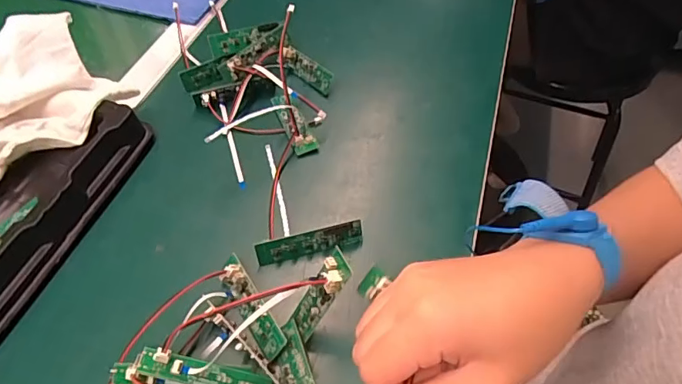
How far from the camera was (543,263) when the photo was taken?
0.737 ft

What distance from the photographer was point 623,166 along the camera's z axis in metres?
1.691

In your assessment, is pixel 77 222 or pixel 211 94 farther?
pixel 211 94

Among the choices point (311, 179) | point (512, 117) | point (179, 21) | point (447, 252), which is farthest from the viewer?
point (512, 117)

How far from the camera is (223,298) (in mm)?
339

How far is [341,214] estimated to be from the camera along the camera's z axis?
15.65 inches

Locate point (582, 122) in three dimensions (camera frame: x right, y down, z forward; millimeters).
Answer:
(650, -185, 1290)

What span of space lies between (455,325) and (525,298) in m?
0.035

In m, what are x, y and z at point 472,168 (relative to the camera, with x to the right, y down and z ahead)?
(0.116, -0.021, 0.422)

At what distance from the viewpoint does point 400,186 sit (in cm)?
41.4

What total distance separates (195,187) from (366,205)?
0.497ft

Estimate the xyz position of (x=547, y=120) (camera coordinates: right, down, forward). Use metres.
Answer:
(0.553, -0.191, 1.285)

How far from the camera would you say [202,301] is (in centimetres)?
32.9

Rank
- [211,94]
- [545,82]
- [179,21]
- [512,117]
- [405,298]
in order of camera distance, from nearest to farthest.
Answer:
[405,298]
[211,94]
[179,21]
[545,82]
[512,117]

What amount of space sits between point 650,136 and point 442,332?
1.766 metres

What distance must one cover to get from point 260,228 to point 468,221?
169mm

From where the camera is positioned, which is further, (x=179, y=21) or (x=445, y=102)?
(x=179, y=21)

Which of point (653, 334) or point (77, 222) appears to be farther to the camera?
point (77, 222)

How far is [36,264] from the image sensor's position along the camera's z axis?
363 mm

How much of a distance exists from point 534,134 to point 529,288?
1194 mm

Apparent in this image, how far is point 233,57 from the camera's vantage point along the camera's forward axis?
50.1 cm

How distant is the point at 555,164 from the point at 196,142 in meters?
1.143

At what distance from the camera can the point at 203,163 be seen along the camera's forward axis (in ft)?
1.429
